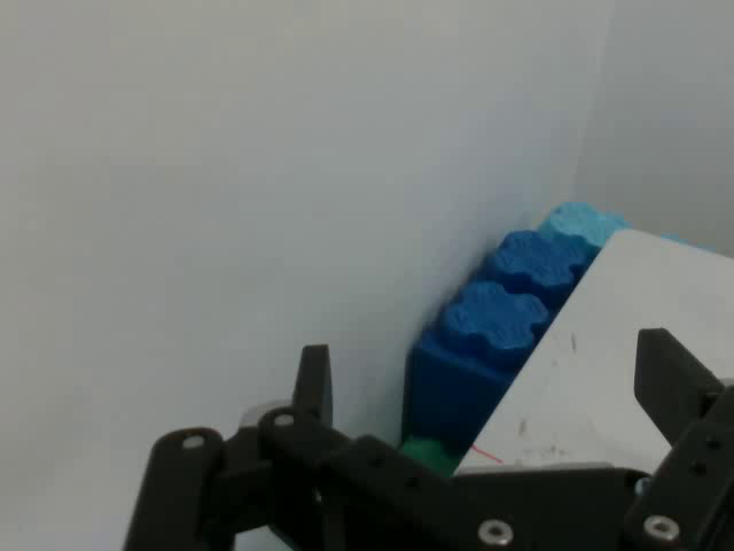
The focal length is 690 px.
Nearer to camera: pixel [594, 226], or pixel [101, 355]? Pixel [101, 355]
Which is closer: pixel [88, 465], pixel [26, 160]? Pixel [26, 160]
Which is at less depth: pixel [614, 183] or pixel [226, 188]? Pixel [226, 188]
